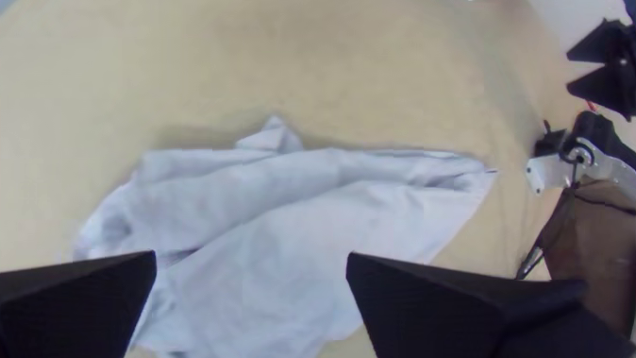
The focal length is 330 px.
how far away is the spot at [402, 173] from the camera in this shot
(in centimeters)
Approximately 35.5 cm.

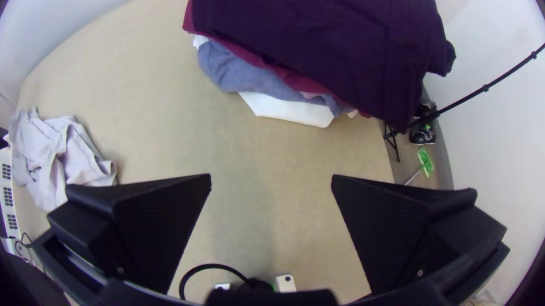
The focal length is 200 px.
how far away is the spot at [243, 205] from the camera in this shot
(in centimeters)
Approximately 24.8 cm.

